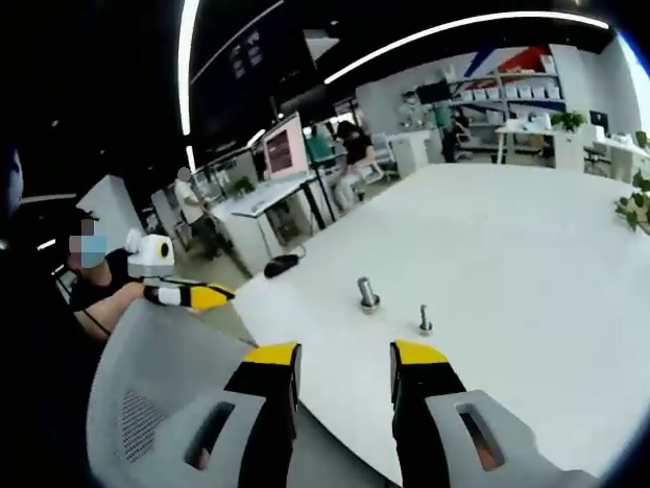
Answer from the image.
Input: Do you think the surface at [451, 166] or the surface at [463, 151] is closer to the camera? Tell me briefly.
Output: The surface at [451, 166], by the look of it.
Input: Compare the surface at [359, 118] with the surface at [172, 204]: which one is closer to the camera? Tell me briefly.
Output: The surface at [172, 204] sits closer.
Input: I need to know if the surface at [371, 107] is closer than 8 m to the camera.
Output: yes
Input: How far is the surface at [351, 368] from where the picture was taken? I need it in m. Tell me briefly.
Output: 0.28 m from the camera.
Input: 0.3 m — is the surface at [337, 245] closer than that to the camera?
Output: no
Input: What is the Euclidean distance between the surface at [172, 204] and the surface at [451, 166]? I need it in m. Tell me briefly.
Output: ~5.15 m
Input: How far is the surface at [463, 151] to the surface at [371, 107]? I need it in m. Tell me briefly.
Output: Approximately 2.41 m.
